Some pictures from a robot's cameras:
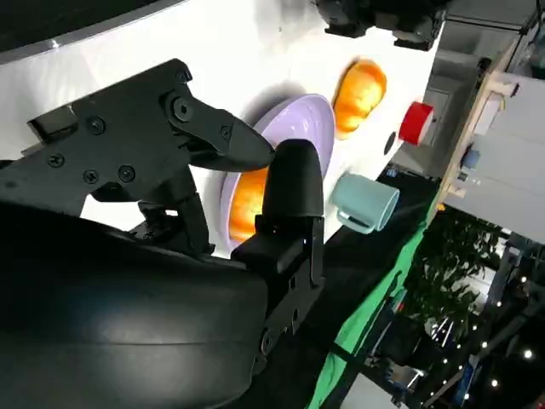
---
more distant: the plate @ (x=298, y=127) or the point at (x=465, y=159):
The point at (x=465, y=159)
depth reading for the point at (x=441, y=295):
4.07 m
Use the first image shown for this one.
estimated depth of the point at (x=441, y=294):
4.07 m
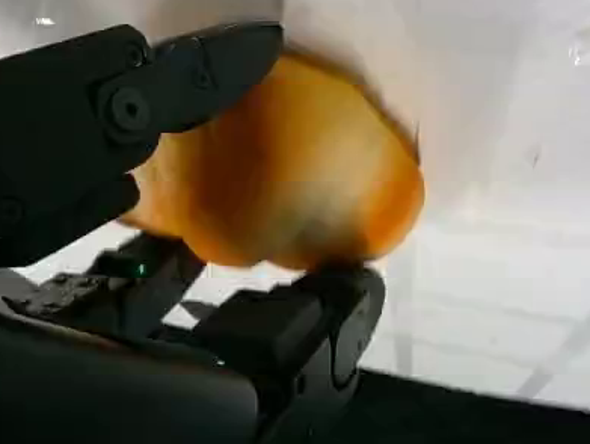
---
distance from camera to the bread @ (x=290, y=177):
0.13 m
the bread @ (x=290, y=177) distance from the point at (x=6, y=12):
0.09 m
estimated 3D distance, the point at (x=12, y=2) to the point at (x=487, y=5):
0.12 m
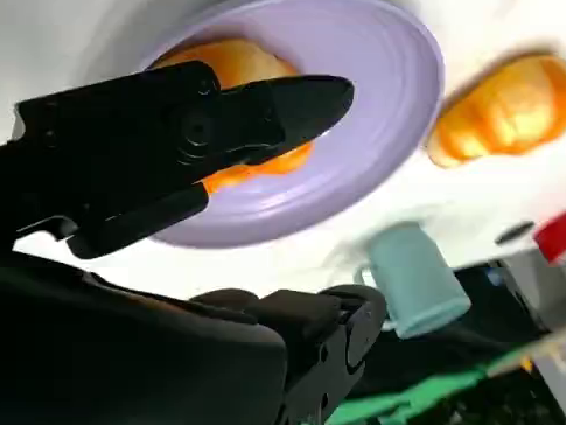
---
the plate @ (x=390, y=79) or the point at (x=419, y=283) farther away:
The point at (x=419, y=283)
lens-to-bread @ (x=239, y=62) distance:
0.20 m
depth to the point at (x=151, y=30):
0.20 m
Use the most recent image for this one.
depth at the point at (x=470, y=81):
0.30 m
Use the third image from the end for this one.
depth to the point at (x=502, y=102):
1.88 m
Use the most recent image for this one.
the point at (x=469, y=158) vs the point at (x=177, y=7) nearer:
The point at (x=177, y=7)
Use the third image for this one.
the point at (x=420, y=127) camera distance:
0.29 m
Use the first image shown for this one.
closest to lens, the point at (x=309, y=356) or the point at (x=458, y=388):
The point at (x=309, y=356)
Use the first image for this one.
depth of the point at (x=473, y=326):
4.73 m
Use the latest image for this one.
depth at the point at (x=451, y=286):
0.44 m
